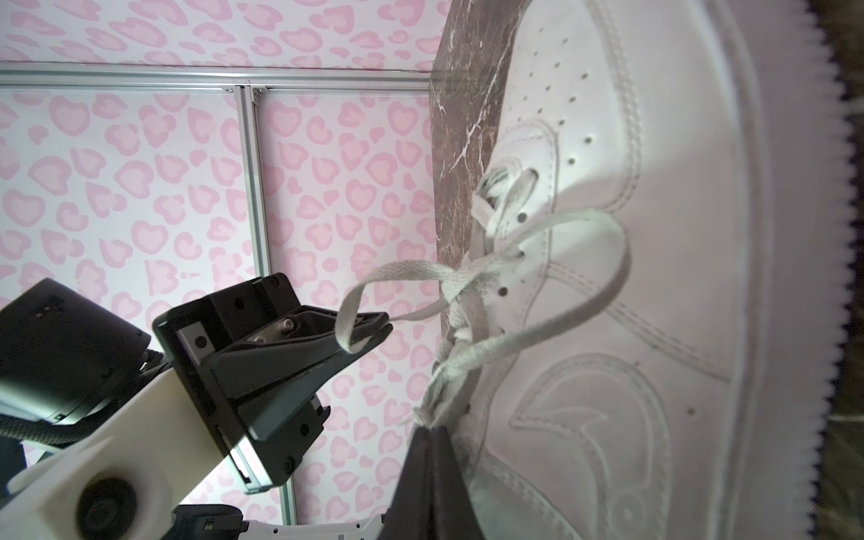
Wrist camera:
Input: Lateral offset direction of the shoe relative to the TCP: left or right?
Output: Right
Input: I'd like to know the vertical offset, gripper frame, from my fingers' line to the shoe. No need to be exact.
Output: Up by 2 cm
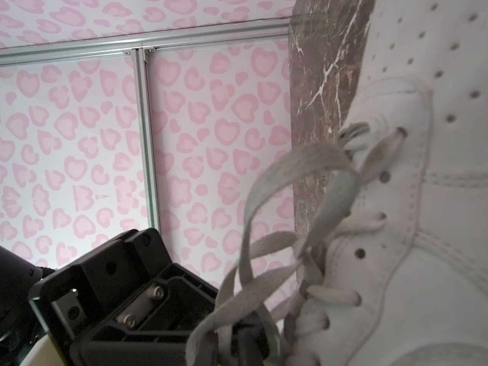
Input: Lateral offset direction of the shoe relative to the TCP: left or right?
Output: Right
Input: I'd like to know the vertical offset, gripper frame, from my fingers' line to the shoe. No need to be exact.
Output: Up by 3 cm
